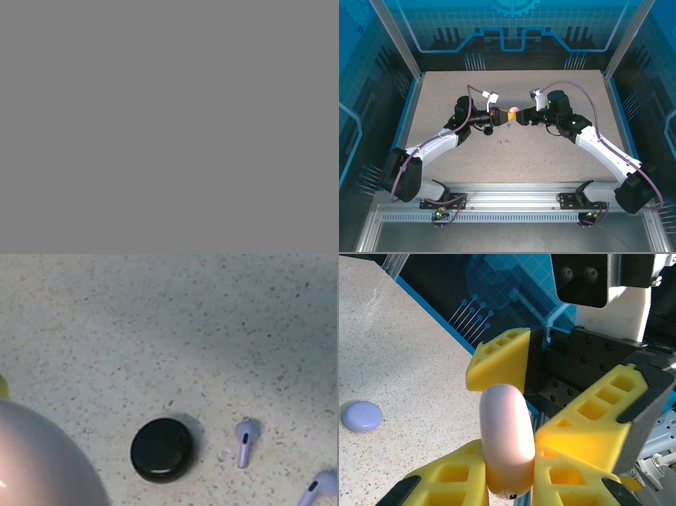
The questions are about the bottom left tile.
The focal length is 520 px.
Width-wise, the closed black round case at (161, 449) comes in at 47 millimeters.
